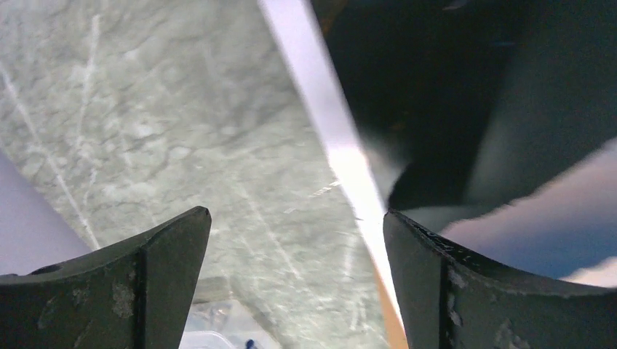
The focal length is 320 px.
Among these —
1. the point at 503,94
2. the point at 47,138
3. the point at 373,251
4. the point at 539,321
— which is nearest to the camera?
the point at 539,321

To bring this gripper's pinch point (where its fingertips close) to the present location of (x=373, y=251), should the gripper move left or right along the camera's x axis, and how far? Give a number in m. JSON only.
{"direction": "right", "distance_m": 0.044}

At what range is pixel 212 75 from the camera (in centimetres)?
15.0

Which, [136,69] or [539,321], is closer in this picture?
[539,321]

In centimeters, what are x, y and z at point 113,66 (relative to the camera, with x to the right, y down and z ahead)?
(-10.2, -5.8, 16.3)

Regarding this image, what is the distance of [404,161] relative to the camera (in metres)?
0.146

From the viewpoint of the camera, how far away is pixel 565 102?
0.113 metres

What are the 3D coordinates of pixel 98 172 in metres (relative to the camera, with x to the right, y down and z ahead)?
(-0.144, -0.003, 0.215)

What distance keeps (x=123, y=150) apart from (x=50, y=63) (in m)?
0.059

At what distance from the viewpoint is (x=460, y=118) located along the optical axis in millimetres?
128

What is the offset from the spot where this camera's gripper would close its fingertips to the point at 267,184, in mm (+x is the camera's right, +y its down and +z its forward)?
(-17, -13, 28)

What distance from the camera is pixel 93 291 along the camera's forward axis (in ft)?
0.226

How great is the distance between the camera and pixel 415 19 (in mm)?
113

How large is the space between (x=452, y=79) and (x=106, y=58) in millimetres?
167

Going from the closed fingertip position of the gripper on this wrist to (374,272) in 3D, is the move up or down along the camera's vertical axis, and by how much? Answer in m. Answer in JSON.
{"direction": "down", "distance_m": 0.041}

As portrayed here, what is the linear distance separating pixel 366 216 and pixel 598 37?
0.375 ft

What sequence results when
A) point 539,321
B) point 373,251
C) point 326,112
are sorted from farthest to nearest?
point 373,251 → point 326,112 → point 539,321

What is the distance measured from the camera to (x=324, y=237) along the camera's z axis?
18.8cm

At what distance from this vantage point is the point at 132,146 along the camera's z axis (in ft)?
0.627

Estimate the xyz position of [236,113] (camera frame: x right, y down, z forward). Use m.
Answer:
(-0.036, -0.032, 0.158)

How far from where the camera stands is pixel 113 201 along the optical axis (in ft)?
0.749

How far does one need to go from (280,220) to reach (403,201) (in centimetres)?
7.4

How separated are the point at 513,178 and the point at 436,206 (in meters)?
0.035

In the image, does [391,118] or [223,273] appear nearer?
[391,118]

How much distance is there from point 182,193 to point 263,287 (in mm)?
92

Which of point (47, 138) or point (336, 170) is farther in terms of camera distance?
point (47, 138)

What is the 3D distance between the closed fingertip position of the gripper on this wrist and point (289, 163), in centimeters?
2.9
